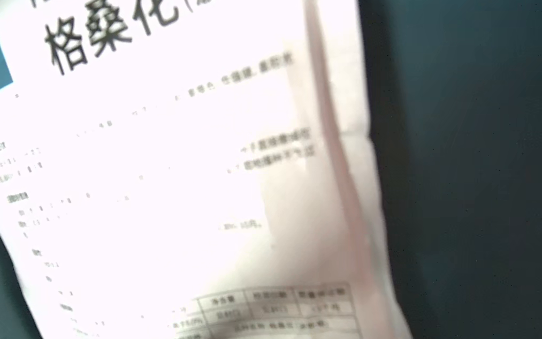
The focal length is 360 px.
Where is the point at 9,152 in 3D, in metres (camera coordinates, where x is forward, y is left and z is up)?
(0.093, 0.073, 0.004)

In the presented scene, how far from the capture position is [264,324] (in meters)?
0.10

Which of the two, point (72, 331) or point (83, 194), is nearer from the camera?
point (83, 194)

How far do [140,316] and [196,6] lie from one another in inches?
3.15

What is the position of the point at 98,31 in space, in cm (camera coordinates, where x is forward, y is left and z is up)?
(7.9, 3.9, 2.8)

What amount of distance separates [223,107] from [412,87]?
0.04 meters

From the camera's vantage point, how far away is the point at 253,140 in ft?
0.26

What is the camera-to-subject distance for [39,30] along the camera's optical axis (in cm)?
8.2

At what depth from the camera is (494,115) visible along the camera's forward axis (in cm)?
8.0

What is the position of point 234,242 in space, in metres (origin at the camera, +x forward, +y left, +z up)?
(0.087, 0.010, -0.017)

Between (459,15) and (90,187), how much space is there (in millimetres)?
89

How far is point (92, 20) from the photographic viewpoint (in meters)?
0.08

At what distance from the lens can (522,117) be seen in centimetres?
7.9

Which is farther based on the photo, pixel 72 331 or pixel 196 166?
pixel 72 331

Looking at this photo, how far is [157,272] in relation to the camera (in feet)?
0.31

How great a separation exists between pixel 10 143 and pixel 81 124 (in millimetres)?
26

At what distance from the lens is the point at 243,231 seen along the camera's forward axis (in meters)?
0.09

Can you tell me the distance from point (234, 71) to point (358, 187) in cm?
3.6

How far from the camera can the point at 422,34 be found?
0.08 metres

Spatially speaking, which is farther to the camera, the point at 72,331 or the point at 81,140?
the point at 72,331

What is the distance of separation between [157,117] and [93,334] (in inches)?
2.96
